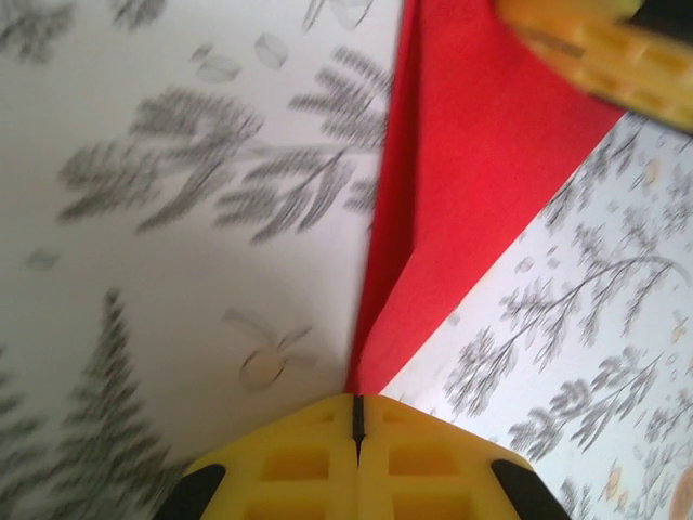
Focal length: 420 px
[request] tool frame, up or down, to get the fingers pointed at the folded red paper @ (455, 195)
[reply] Up
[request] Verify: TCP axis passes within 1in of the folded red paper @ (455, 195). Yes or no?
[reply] No
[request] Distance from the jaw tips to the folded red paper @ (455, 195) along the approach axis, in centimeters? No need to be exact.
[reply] Roughly 3cm
